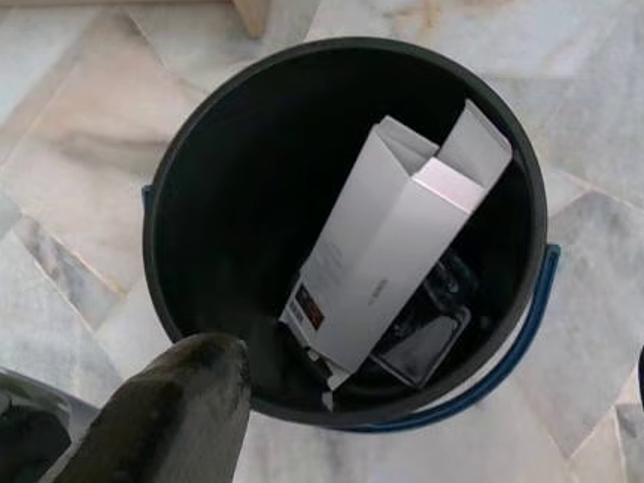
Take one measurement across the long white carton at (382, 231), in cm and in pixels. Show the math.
True size: about 10.3 cm
Edges: (338, 199), (431, 267)
Size in the image = sqrt((431 - 338)^2 + (267 - 199)^2) = 115 px
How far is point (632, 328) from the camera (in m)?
0.667
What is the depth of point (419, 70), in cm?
45.2
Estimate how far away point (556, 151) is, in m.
0.717
